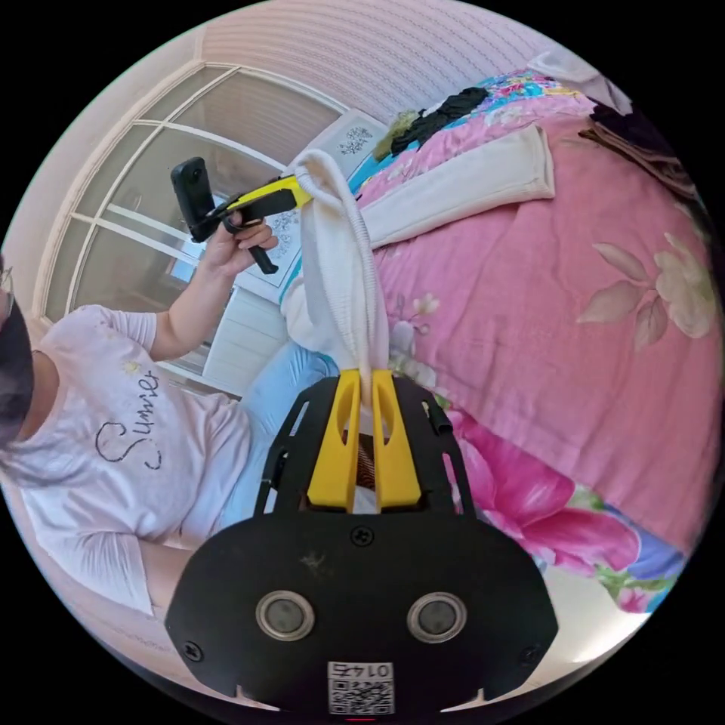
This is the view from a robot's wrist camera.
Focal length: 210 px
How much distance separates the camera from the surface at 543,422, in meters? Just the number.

0.106

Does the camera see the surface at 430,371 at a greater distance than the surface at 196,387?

No

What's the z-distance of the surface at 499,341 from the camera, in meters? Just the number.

0.141

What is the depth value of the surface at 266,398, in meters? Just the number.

0.486

